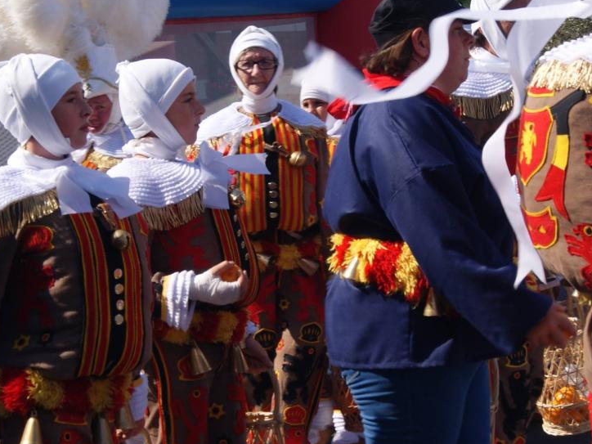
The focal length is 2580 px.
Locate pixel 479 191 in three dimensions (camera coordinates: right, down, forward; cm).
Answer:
(43, -7, 608)

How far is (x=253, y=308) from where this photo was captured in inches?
425

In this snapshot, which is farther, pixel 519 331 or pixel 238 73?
pixel 238 73

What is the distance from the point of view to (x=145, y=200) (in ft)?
25.3

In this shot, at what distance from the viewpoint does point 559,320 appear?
218 inches

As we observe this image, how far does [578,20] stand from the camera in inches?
1696

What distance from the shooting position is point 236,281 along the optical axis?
23.8ft

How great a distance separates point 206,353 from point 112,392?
1295mm

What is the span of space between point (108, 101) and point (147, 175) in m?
1.51

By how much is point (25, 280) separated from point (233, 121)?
5.09 m

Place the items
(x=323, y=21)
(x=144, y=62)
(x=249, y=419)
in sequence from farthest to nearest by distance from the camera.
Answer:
(x=323, y=21)
(x=249, y=419)
(x=144, y=62)

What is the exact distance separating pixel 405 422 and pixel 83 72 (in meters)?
3.78

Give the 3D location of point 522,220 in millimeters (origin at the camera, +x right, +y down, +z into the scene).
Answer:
(494, -4, 5644)

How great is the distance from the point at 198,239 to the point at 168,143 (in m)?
0.32

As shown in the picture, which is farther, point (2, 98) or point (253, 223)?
point (253, 223)

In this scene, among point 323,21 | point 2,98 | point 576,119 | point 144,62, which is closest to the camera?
point 576,119

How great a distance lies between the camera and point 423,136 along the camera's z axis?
5.91 metres

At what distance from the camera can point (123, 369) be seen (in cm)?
634

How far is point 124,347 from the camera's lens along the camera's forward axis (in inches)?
248

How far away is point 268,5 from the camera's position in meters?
18.9

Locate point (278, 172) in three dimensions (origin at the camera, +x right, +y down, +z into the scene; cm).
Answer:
(-7, -21, 1085)

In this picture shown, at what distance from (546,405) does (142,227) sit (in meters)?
5.48

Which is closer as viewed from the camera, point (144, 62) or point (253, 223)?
point (144, 62)
